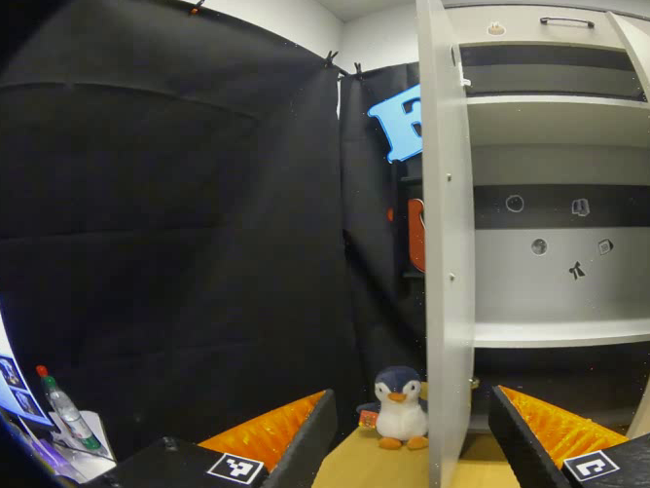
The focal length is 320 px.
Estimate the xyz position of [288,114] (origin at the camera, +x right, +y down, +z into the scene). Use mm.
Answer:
(-143, -462, 932)

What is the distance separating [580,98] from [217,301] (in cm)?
92.5

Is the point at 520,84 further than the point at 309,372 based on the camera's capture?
No

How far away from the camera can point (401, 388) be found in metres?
0.61

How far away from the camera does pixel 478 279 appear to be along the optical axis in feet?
2.15

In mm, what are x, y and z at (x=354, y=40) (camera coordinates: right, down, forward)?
(54, -1318, 1453)

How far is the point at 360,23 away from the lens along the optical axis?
143.5cm

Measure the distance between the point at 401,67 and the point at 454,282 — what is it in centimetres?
115.1

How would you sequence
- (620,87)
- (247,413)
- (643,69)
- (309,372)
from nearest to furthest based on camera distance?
(643,69), (620,87), (247,413), (309,372)

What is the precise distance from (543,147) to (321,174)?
27.74 inches

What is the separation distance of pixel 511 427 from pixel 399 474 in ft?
2.10

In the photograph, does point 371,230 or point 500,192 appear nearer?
point 500,192

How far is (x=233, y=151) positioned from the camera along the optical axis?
0.81 meters

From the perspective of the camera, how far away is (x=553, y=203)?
55.3 cm

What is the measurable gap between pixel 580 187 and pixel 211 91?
3.151 ft

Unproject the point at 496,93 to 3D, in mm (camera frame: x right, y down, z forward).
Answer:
(375, -424, 591)

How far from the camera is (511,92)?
1.871 feet

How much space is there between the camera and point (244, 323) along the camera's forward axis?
83.9cm

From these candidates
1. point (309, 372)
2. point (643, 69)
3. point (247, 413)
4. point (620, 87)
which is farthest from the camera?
point (309, 372)

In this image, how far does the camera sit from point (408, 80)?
3.379ft

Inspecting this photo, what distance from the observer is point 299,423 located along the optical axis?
4.59 inches

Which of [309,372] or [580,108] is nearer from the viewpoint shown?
[580,108]
